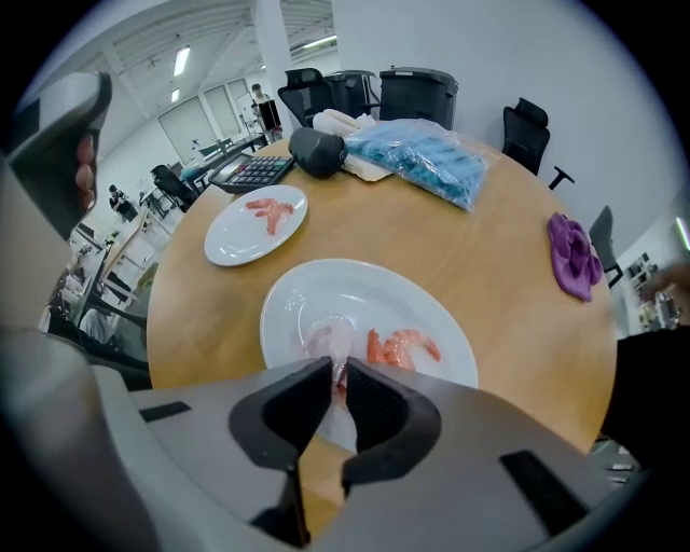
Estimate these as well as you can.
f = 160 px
Estimate how far from the lens the spot at pixel (x=226, y=153) is.
Looking through the camera, the spot at pixel (x=226, y=153) is about 49.8 inches away.
depth from camera for the spot at pixel (x=362, y=346)
The spot at pixel (x=362, y=346) is at a depth of 4.8 inches.
Tell me the distance from the viewpoint to the spot at pixel (x=290, y=193).
The spot at pixel (x=290, y=193) sits 8.4 inches from the camera.
